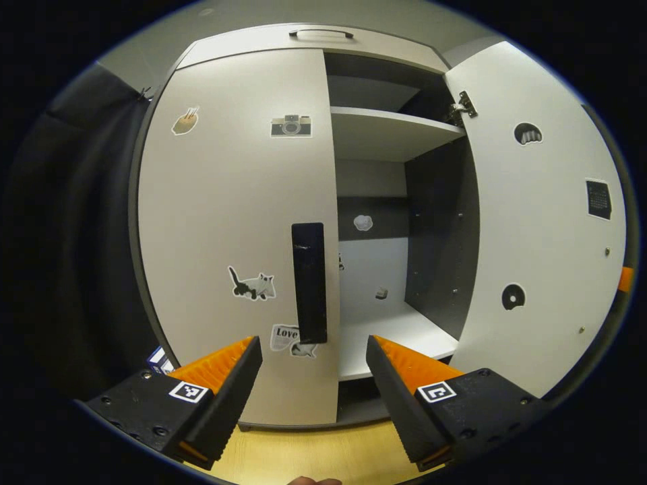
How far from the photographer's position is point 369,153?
0.446 metres

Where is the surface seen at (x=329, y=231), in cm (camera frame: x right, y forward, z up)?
(0.7, 22.5, 1.3)

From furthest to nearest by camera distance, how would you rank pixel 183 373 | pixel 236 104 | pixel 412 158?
pixel 412 158
pixel 236 104
pixel 183 373

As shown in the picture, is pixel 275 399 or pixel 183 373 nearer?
pixel 183 373

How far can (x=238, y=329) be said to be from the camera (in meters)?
0.232

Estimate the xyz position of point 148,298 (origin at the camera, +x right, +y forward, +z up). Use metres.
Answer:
(-0.236, 0.212, -0.085)

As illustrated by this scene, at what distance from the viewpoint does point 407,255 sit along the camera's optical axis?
0.549 m

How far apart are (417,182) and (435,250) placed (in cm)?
19.1

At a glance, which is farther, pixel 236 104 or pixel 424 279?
pixel 424 279

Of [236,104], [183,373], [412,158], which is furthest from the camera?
[412,158]

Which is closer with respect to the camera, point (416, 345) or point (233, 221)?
point (233, 221)

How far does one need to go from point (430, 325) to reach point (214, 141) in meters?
0.549

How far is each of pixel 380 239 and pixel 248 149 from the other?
1.362ft

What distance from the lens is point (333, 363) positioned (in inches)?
9.95

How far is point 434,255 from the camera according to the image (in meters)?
0.427

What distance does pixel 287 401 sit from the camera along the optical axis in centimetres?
26.6

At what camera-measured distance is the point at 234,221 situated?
0.216 m

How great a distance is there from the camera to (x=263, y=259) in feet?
0.733

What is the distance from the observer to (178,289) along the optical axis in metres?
0.218

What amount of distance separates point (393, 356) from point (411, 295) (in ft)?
1.542

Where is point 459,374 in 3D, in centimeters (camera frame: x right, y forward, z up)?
(7.2, 7.4, -7.7)

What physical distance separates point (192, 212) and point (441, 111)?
1.537 feet

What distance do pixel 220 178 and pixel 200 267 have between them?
116 millimetres
